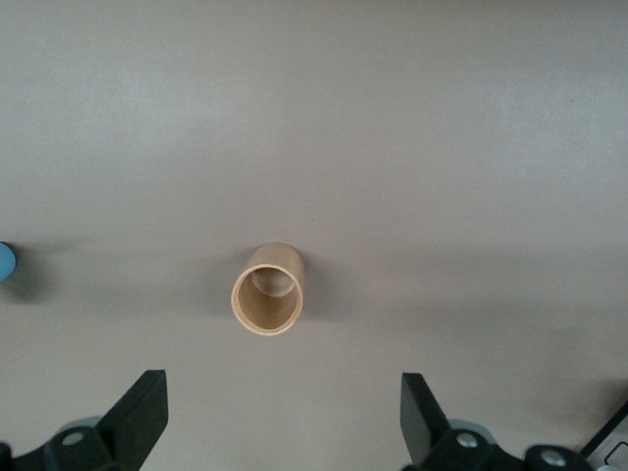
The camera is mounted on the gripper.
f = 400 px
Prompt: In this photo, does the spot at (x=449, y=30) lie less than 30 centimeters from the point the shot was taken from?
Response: nope

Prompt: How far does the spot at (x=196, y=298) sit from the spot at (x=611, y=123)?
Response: About 61.1 centimeters apart.

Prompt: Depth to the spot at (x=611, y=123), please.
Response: Roughly 52.0 centimeters.

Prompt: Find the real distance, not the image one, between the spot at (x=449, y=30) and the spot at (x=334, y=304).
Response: That's roughly 39.3 centimeters.

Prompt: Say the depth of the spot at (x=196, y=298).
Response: It's about 57.1 centimeters away.

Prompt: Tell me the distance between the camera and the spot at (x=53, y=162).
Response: It's about 53.7 centimeters away.

